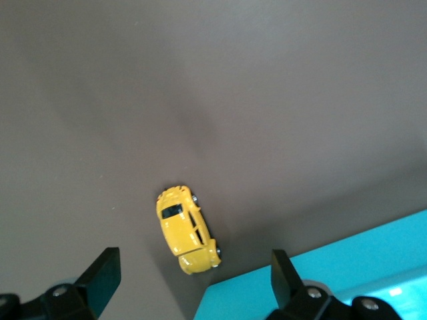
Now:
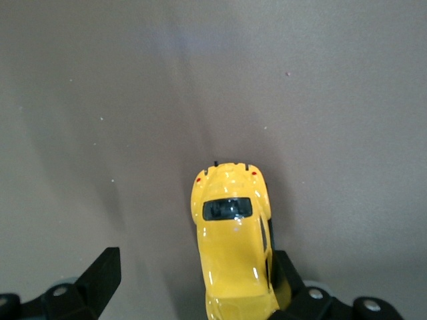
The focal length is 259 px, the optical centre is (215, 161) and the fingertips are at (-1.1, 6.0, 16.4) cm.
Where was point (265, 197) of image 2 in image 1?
[191, 200]
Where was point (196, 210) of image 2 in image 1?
[159, 214]
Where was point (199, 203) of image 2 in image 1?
[159, 211]
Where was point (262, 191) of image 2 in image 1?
[189, 197]
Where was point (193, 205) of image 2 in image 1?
[157, 212]
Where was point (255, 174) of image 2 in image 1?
[184, 190]
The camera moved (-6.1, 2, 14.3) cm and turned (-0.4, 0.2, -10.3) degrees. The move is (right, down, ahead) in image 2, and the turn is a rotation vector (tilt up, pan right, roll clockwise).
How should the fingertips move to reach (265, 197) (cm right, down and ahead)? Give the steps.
Same point in image 1: (191, 200)
Lens distortion: small
With the camera's turn undone = (191, 200) rotated by (0.4, -0.2, 10.3) degrees = (184, 193)
Shift in x = 184 − 265 = -81 px
Pixels from centre = 184 − 215 = -31 px
Depth = (focal length × move right − pixels from centre × move ahead) ÷ shift = (259 × (-6.1) − (-31) × 14.3) ÷ (-81) = (-1579.9 − (-443.3)) ÷ (-81) = -1136.6 ÷ (-81) = 14.0 cm
Right of the camera = (x − centre x) × depth ÷ focal length = (265 − 215) × 14.0 ÷ 259 = 2.7 cm
Down from the camera = (y − centre y) × depth ÷ focal length = (197 − 161) × 14.0 ÷ 259 = 1.9 cm
Offset = (right, down, depth) − fingertips = (2.7, 1.9, 14.0) − (-1.1, 6.0, 16.4) = (3.8, -4.1, -2.4) cm
Between the fingers? no
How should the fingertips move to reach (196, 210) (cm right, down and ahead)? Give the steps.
Same point in image 1: (159, 214)
Lens distortion: small
With the camera's turn undone = (159, 214) rotated by (0.4, -0.2, 10.3) degrees = (150, 201)
Shift in x = 150 − 196 = -46 px
Pixels from centre = 150 − 215 = -65 px
Depth = (focal length × move right − pixels from centre × move ahead) ÷ shift = (259 × (-6.1) − (-65) × 14.3) ÷ (-46) = (-1579.9 − (-929.5)) ÷ (-46) = -650.4 ÷ (-46) = 14.1 cm
Right of the camera = (x − centre x) × depth ÷ focal length = (196 − 215) × 14.1 ÷ 259 = -1.0 cm
Down from the camera = (y − centre y) × depth ÷ focal length = (210 − 161) × 14.1 ÷ 259 = 2.7 cm
Offset = (right, down, depth) − fingertips = (-1.0, 2.7, 14.1) − (-1.1, 6.0, 16.4) = (0.1, -3.3, -2.3) cm
Between the fingers? no
